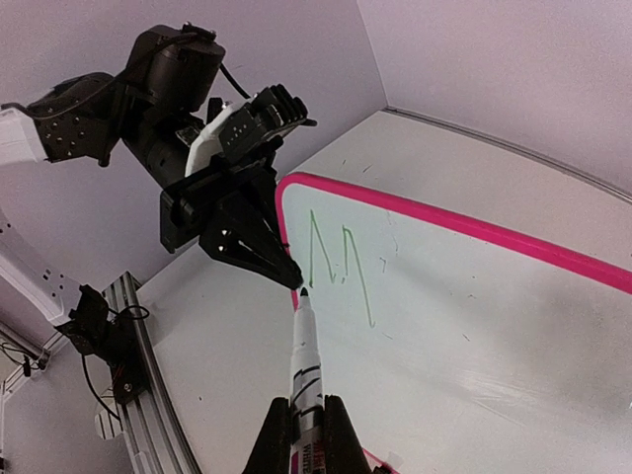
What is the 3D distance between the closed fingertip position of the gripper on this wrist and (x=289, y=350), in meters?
0.357

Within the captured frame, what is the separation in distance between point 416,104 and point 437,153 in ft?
0.697

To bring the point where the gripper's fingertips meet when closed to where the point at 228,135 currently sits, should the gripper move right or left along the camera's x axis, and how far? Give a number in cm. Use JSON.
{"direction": "left", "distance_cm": 4.9}

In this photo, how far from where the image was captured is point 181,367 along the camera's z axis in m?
0.476

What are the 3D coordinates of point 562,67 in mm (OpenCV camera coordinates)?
(397, -267, 384)

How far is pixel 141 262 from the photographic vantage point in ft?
2.190

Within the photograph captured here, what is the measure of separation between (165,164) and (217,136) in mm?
66

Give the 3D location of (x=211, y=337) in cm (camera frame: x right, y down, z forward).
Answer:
(-15.0, 15.3, 49.7)

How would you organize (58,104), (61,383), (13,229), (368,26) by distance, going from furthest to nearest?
(368,26) > (61,383) > (13,229) > (58,104)

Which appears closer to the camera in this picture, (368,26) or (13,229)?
(13,229)

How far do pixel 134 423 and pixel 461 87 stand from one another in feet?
2.746

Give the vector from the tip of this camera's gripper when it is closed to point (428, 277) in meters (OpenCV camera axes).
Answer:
(0.054, -0.032, 0.059)

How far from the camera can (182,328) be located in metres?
0.534

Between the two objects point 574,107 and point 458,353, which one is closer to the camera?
point 458,353

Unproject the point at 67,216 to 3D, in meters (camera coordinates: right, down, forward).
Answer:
(-0.460, -0.041, 0.537)

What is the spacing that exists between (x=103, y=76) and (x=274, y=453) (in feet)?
1.021

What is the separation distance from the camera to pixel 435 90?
2.168 ft

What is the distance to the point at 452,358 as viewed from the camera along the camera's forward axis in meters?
0.163

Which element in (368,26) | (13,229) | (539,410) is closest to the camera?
(539,410)

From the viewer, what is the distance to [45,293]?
0.361 m

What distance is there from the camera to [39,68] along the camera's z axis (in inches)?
15.50

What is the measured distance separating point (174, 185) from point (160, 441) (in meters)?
0.379

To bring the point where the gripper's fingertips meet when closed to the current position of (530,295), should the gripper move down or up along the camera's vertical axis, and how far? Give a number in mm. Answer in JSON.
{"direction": "up", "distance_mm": 28}

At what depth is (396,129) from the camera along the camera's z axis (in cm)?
70.9

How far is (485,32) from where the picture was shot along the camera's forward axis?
0.461m

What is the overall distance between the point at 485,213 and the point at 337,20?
52.3 cm

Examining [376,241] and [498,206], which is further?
[498,206]
